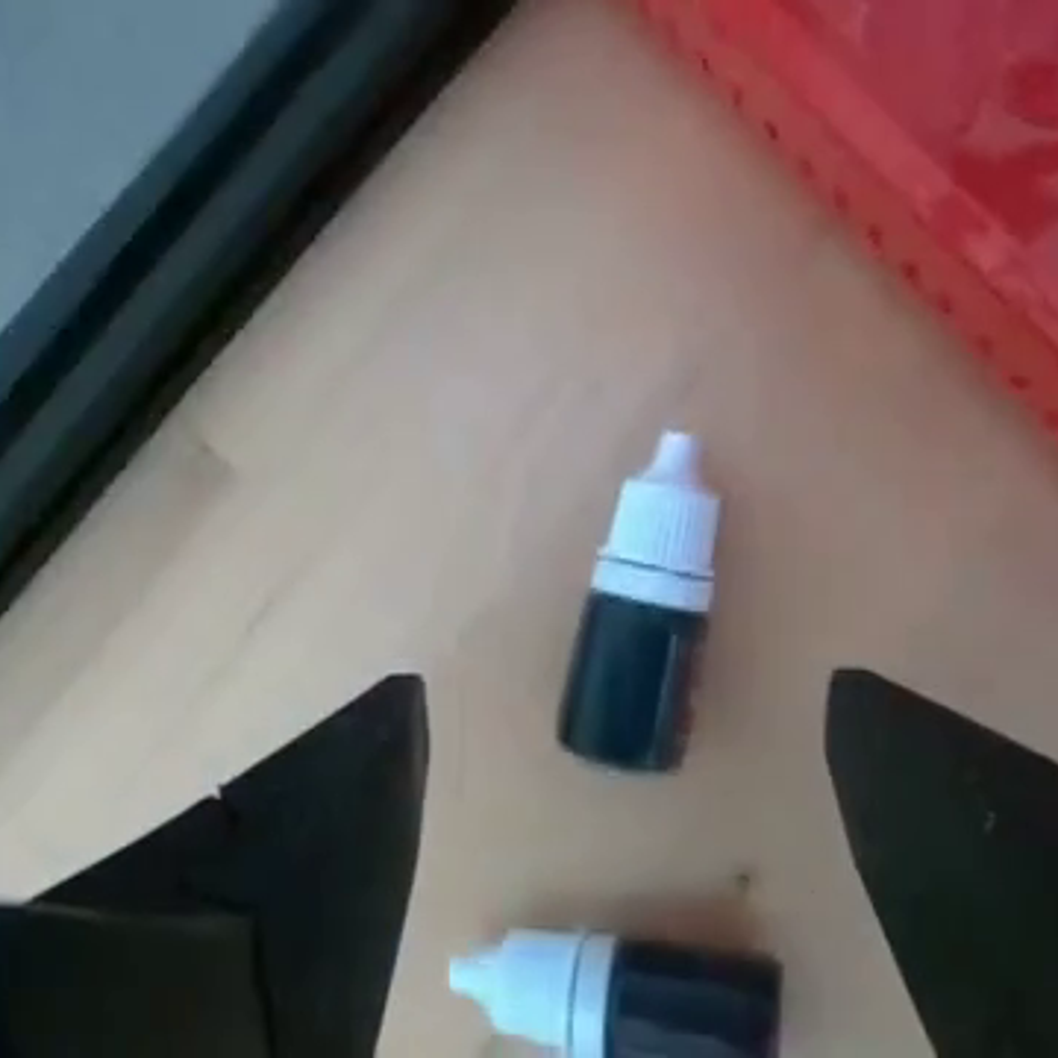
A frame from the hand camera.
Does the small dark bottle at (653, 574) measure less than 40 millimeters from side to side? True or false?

True

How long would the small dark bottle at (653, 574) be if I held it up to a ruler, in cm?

5

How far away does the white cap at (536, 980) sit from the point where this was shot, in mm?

131

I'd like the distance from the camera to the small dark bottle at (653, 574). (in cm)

14

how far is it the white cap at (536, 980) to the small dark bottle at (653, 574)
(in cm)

6

